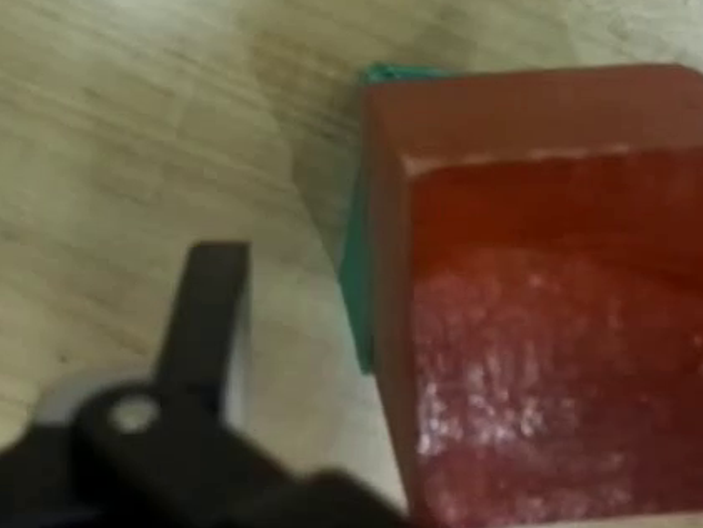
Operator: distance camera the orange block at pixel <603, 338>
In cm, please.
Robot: Estimated at 15.2 centimeters.
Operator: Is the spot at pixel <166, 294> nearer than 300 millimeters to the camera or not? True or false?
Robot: True.
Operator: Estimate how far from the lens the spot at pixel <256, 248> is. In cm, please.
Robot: Roughly 24.9 centimeters.
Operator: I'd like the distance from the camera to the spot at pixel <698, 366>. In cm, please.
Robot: About 15.4 centimeters from the camera.
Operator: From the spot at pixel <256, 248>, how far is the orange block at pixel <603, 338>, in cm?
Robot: My estimate is 11.0 centimeters.
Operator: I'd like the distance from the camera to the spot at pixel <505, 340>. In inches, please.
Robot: Looks like 5.9 inches.
